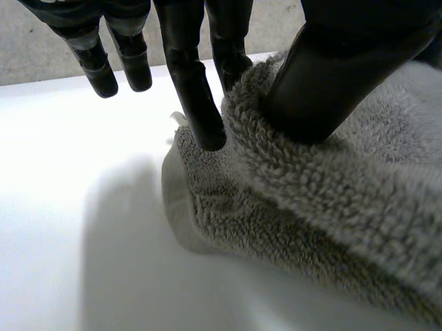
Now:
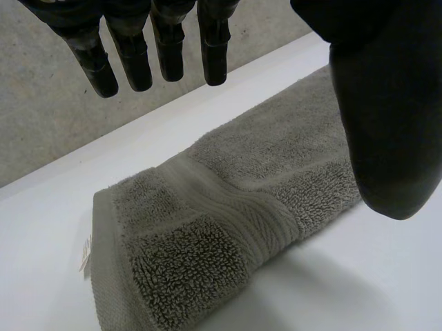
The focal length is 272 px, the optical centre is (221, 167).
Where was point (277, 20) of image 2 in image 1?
[260, 26]
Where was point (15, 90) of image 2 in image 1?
out of view
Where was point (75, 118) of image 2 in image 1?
[14, 53]
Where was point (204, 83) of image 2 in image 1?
[164, 64]
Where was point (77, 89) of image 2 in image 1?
[22, 25]
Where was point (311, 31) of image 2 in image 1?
hidden
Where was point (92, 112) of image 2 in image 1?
[34, 53]
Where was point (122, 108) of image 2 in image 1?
[68, 60]
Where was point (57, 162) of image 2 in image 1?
out of view
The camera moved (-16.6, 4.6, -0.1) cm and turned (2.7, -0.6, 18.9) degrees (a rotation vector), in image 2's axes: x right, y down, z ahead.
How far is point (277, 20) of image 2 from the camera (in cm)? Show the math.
Match in image 1: (260, 26)
Lens distortion: small
Without the rotation = (260, 26) rotated by (-2.7, 0.6, -18.9) degrees = (217, 36)
Disparity in x = 217 − 277 = -60 px
Pixels from centre = 217 − 221 = -4 px
Depth = (focal length × move right − pixels from centre × move ahead) / disparity = (272 × (-16.6) − (-4) × (-0.1)) / (-60) = (-4515.2 − 0.4) / (-60) = -4515.6 / (-60) = 75.3 cm
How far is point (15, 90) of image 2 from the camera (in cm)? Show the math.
Match in image 1: out of view, so can't triangulate
Estimated depth ≈ 52.1 cm
